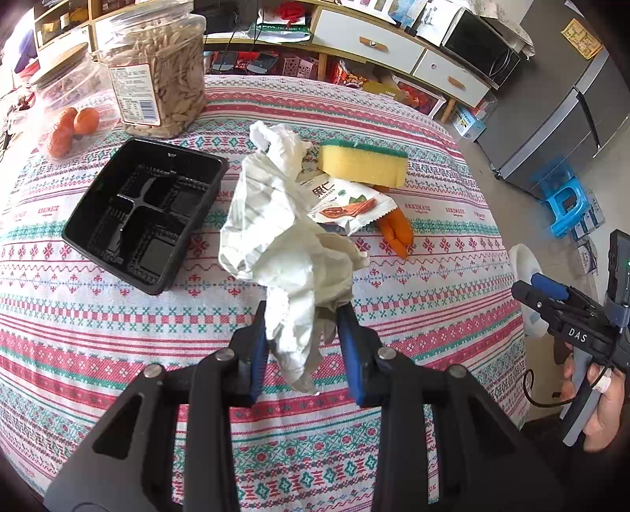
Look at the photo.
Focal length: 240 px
[INFO] the surface at (378, 82) depth: 100.6 centimeters
[INFO] the surface at (136, 272) depth: 15.4 centimeters
[INFO] the surface at (115, 295) depth: 14.3 centimeters
[INFO] the surface at (386, 121) depth: 32.4 centimeters
